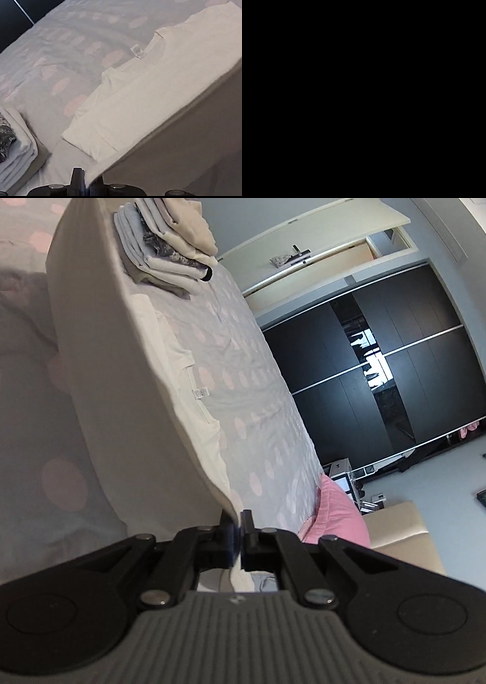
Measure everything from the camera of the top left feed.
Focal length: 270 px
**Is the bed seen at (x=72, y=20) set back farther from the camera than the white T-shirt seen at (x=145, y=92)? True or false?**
True

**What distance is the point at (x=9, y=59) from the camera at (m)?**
1.312m

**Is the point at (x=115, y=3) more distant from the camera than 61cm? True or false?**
True

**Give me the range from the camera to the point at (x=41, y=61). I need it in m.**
1.028m

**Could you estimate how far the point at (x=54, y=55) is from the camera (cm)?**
100.6cm

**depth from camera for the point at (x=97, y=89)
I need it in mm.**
652mm

